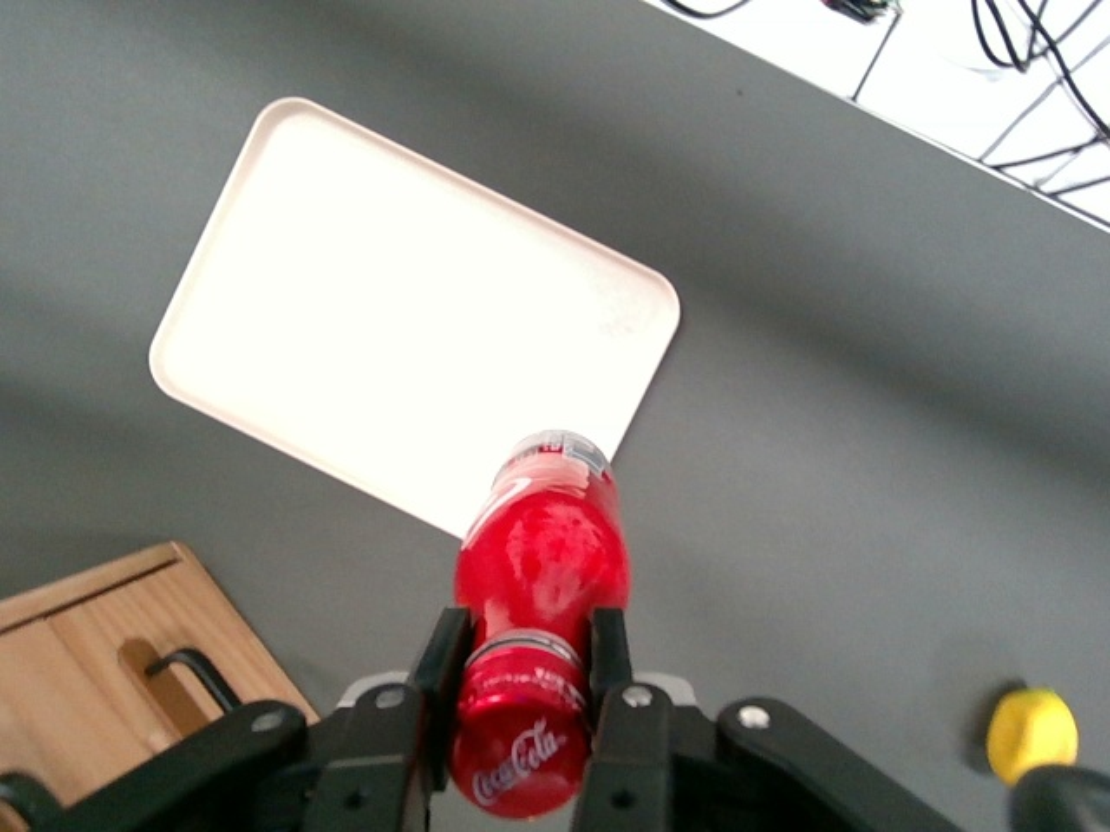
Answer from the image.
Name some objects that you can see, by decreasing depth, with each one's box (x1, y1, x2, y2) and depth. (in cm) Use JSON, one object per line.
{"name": "white rectangular tray", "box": [151, 99, 680, 537], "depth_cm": 55.0}
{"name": "yellow knob", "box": [987, 688, 1079, 785], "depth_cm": 53.7}

